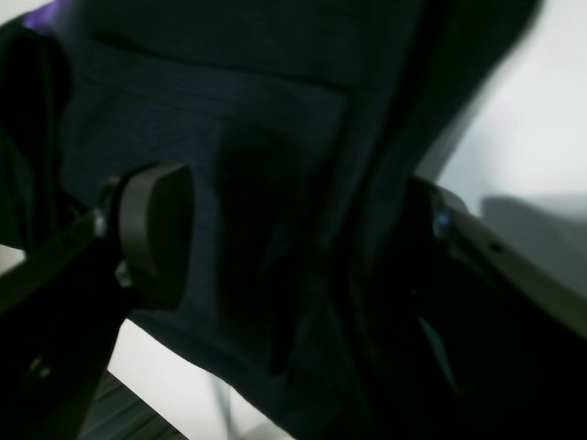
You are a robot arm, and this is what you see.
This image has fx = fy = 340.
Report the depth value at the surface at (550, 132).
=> The depth is 83 mm.
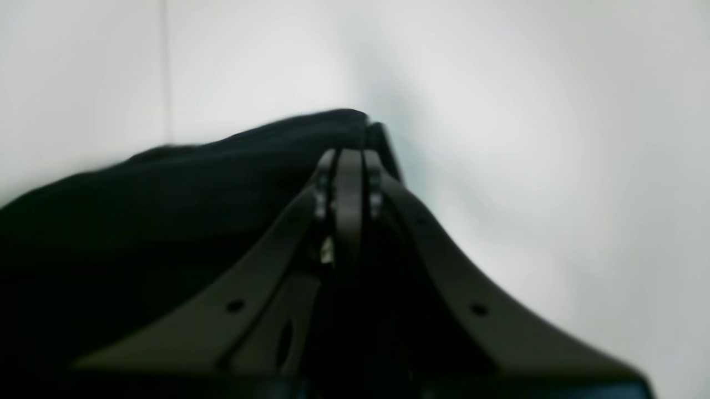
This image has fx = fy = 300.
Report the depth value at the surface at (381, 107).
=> The depth is 208 mm.
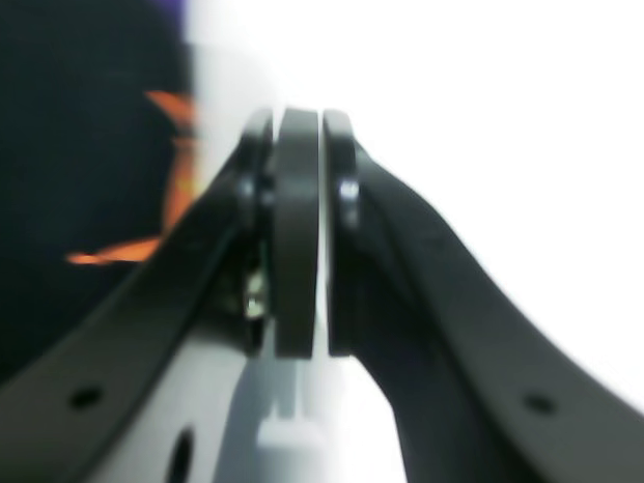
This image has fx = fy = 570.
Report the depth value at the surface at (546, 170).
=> The depth is 222 mm.
